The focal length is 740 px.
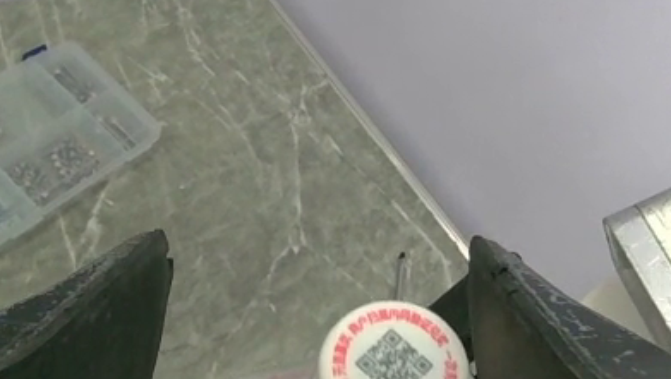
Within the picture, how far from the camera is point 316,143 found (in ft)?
2.890

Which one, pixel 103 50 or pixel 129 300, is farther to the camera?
pixel 103 50

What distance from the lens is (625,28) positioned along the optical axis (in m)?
0.726

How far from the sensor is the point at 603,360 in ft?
0.277

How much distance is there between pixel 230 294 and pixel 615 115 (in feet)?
1.426

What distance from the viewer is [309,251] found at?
79.6 cm

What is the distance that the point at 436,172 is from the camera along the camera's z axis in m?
0.955

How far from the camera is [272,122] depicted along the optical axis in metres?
0.866

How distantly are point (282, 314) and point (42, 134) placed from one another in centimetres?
28.6

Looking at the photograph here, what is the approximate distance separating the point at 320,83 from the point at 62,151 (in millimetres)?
355

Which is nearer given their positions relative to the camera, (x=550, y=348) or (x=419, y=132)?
(x=550, y=348)

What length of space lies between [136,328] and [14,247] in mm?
581

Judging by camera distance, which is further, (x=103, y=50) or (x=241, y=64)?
(x=241, y=64)

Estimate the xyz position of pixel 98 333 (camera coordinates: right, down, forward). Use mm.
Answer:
(-34, 21, 107)

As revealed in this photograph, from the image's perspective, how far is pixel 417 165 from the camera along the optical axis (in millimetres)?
966

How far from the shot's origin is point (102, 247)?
689mm

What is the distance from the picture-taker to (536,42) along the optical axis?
0.795 meters

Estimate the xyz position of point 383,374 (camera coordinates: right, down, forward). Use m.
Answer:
(0.009, 0.036, 0.145)

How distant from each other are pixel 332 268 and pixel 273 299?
3.23 inches

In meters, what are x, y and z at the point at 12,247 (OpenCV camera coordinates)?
(-0.281, 0.050, 0.651)

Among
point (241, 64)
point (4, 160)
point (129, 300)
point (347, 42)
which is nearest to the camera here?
point (129, 300)

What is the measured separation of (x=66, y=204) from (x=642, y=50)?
569 mm

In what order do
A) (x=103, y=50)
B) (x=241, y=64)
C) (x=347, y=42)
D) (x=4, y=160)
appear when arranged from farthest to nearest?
(x=347, y=42), (x=241, y=64), (x=103, y=50), (x=4, y=160)
